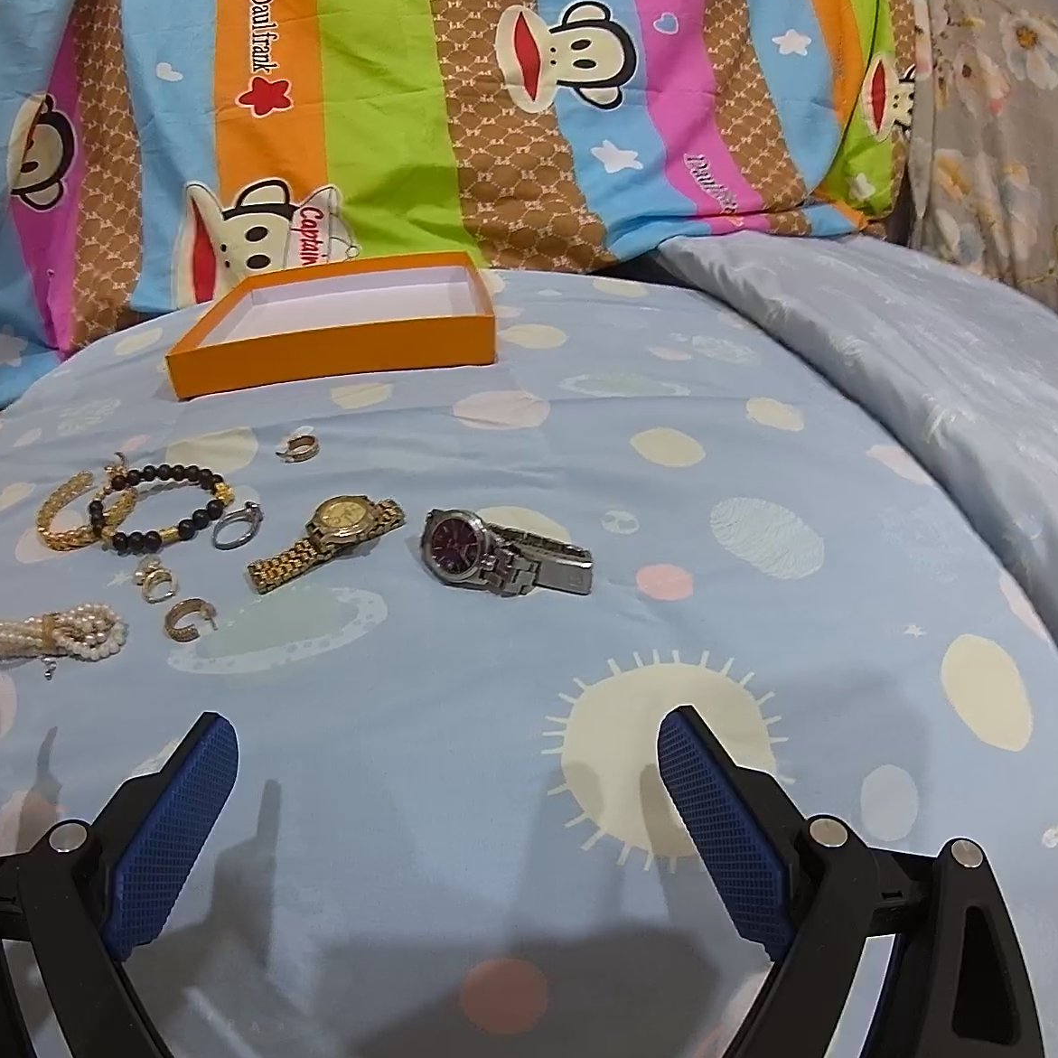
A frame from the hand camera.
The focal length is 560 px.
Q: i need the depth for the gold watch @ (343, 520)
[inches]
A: About 7.9 in
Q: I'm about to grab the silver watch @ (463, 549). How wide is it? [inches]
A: About 1.0 in
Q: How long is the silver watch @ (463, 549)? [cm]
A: About 5.9 cm
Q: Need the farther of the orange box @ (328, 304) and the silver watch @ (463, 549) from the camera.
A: The orange box
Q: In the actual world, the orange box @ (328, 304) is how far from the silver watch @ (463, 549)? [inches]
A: About 13.9 in
